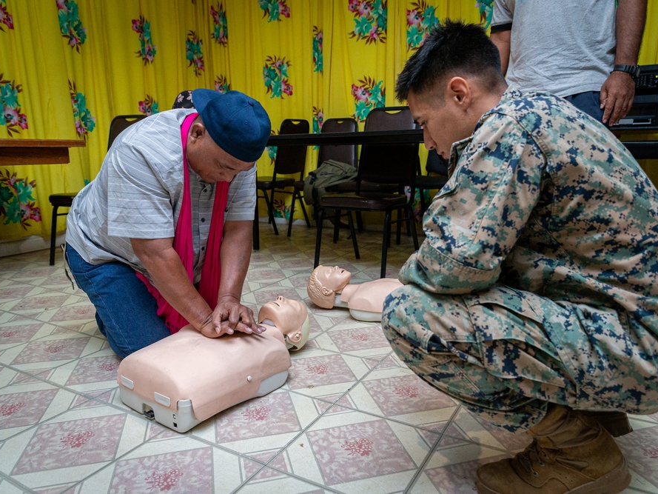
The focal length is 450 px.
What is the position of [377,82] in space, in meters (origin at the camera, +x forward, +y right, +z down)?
(3.67, 0.40, -1.33)

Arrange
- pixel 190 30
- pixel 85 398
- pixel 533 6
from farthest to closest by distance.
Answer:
pixel 190 30 > pixel 533 6 > pixel 85 398

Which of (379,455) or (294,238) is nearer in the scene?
(379,455)

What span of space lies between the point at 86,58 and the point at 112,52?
23cm

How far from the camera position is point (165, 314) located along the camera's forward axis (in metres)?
1.49

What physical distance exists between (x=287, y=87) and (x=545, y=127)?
3.72 meters

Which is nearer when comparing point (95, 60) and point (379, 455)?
point (379, 455)

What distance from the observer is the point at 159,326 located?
1.47 metres

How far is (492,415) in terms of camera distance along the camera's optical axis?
2.78ft

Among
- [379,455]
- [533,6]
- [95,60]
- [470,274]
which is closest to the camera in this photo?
[470,274]

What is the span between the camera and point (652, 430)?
109cm

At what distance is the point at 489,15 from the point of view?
312 centimetres

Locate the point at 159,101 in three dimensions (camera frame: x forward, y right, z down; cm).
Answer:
(406, -151, -129)

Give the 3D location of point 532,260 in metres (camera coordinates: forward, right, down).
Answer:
(0.82, 0.37, 0.02)

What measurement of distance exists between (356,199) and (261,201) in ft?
7.16

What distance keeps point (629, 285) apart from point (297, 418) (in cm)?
82

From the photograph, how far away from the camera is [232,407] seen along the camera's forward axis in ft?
4.07

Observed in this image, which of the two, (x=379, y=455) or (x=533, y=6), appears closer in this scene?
(x=379, y=455)

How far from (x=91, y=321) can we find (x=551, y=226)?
184cm

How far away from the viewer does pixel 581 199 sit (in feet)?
2.39

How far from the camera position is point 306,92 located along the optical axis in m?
4.03

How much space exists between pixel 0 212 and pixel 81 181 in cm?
57

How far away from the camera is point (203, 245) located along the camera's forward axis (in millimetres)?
1488
